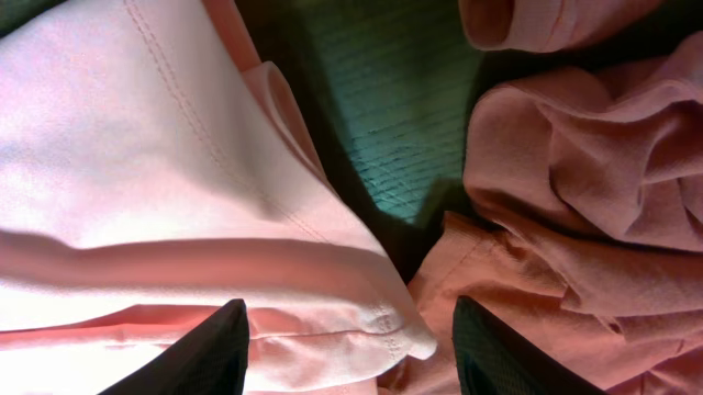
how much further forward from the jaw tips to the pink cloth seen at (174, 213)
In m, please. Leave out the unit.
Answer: 0.023
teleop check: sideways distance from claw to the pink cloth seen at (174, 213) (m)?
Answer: left by 0.052
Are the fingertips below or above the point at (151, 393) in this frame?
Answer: above
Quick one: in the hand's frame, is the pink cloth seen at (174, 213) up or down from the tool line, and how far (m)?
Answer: up by 0.022
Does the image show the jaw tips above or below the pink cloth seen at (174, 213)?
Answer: below
